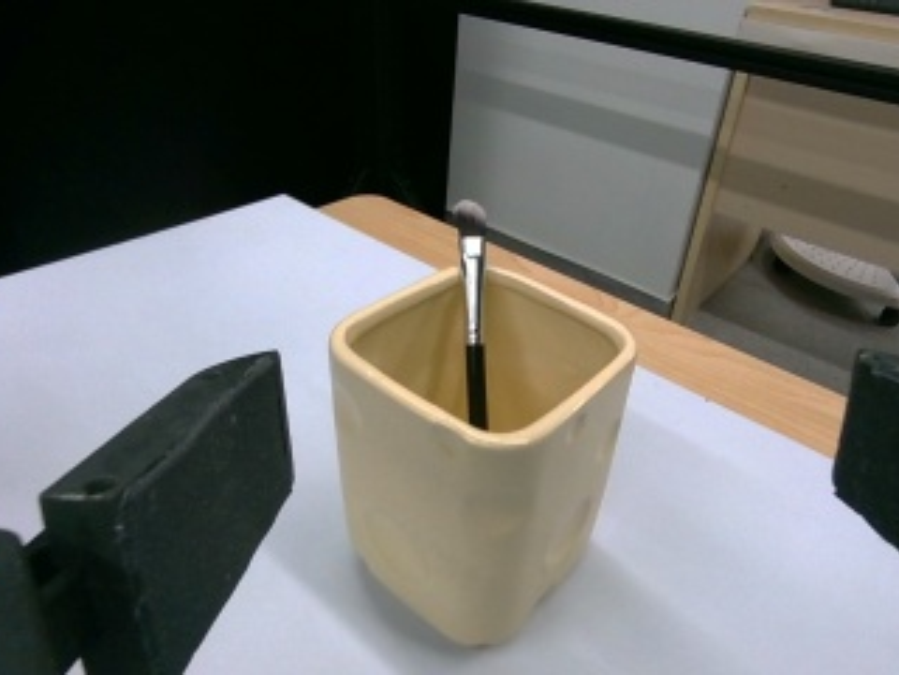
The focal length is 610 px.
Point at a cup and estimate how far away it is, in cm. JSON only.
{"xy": [478, 462], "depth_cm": 16.2}
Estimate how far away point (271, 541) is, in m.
0.253
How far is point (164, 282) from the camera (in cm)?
41.1
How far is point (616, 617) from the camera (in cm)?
23.8
